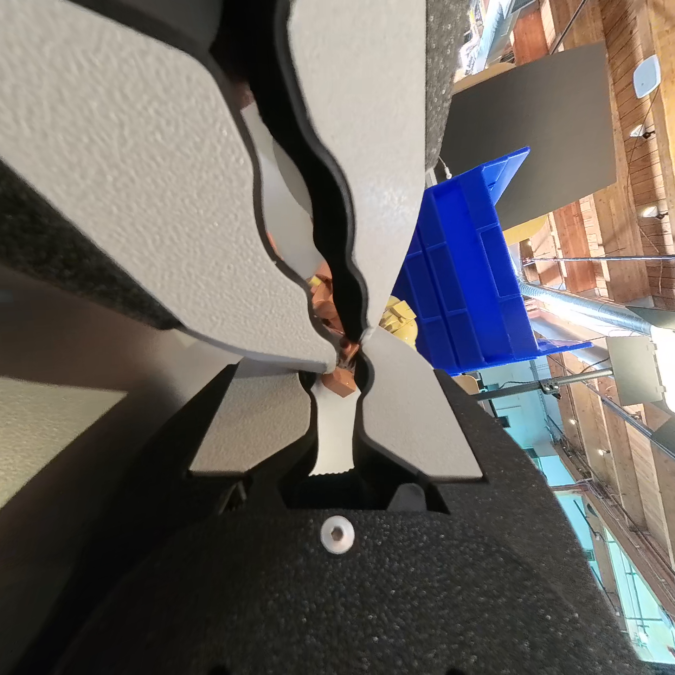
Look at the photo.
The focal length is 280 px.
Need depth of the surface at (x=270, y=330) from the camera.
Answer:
About 0.065 m
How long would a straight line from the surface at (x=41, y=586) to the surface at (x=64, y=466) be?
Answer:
About 0.025 m
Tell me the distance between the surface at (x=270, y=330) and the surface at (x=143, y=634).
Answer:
About 0.051 m
